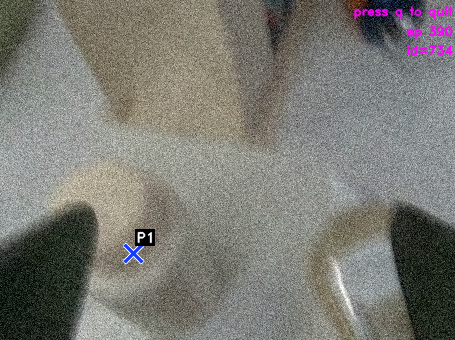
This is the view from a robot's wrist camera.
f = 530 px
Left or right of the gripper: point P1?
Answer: left
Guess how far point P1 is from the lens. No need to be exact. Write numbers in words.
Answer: twenty-five centimetres
